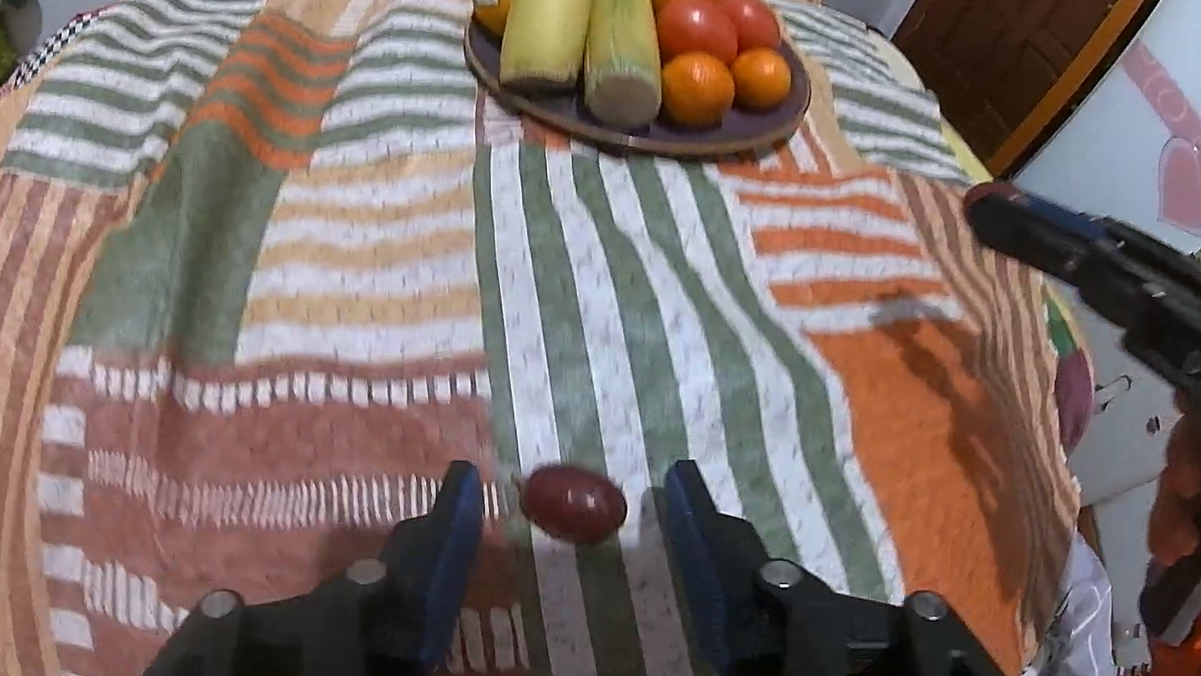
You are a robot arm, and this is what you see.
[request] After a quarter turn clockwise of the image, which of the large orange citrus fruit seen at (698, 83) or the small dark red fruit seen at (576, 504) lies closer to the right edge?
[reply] the large orange citrus fruit
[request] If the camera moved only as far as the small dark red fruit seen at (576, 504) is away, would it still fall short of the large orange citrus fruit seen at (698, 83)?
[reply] yes
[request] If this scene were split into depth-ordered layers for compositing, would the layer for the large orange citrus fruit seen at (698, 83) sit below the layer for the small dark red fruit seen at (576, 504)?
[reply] yes
